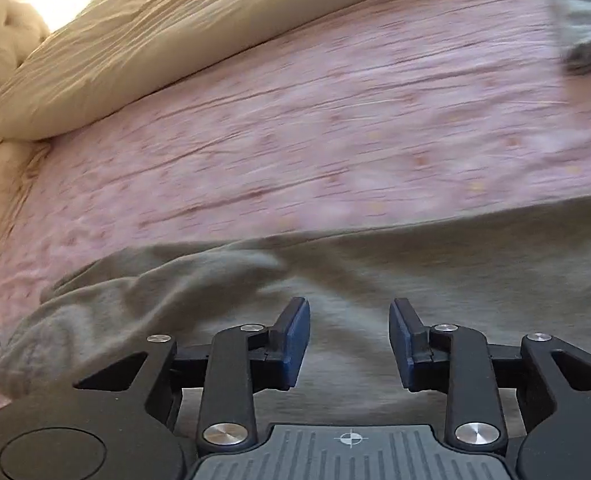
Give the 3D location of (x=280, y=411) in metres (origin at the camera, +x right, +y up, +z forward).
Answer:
(-0.012, -0.111, 0.260)

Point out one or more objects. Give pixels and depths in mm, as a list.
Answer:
- sheet (354, 115): 431 mm

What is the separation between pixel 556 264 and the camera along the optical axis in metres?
0.238

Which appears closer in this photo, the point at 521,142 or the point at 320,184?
the point at 521,142

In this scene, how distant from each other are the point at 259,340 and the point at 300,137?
0.375m

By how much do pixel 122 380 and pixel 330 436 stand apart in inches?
1.84

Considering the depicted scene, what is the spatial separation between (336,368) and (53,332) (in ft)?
1.019

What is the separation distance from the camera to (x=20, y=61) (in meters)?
1.175

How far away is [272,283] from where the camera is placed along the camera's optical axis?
329 millimetres

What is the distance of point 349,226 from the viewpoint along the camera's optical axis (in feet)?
1.148

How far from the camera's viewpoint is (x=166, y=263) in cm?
40.4

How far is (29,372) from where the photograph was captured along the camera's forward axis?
38.7cm

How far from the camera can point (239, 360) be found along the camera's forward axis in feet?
0.280

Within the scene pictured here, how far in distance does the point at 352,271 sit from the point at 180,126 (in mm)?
422

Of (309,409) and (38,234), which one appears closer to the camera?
(309,409)

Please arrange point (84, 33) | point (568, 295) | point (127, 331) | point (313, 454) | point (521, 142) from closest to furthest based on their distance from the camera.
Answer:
point (313, 454) → point (568, 295) → point (521, 142) → point (127, 331) → point (84, 33)

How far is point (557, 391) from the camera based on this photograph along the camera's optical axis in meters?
0.061

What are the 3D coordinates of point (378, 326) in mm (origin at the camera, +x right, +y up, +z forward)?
(55, -59, 281)
